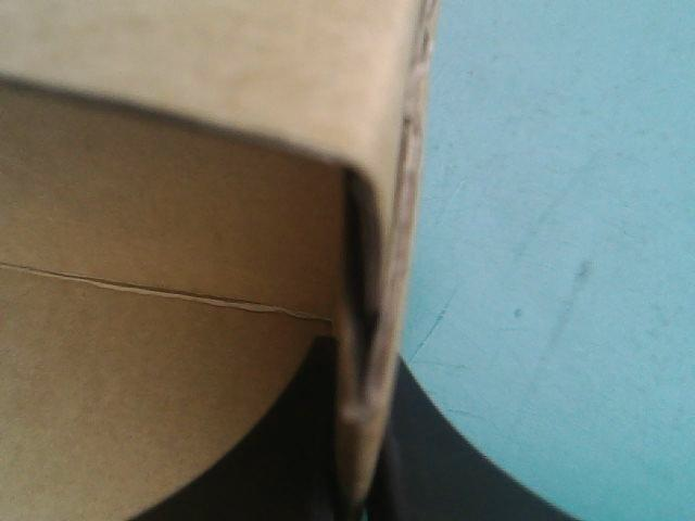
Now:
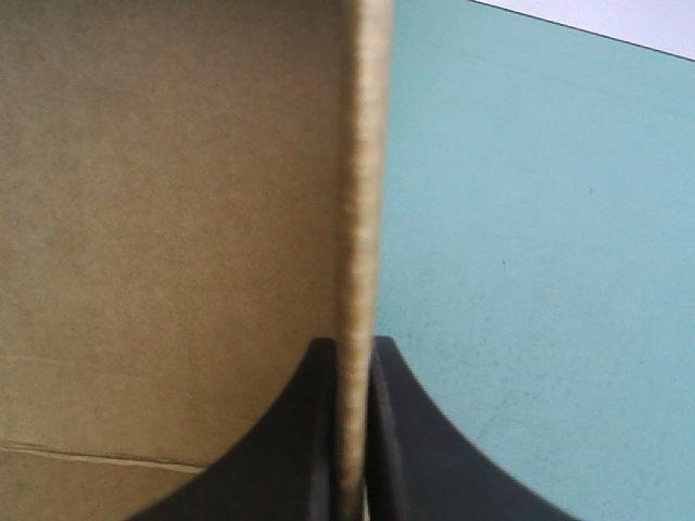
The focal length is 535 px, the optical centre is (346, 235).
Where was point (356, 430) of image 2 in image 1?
moved
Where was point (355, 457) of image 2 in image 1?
moved
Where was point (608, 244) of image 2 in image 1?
out of view
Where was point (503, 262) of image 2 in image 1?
out of view
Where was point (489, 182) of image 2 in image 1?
out of view
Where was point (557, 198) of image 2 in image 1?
out of view
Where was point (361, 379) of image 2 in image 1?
moved
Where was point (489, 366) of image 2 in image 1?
[571, 115]
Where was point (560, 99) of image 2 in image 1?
out of view
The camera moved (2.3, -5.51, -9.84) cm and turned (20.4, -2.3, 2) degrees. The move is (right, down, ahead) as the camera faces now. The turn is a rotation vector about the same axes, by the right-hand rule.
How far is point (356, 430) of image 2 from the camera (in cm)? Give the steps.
Match in image 1: it moved, so can't triangulate
Depth by eye ≈ 9.7 cm
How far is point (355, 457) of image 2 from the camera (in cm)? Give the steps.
Match in image 1: it moved, so can't triangulate
Depth by eye ≈ 9.7 cm
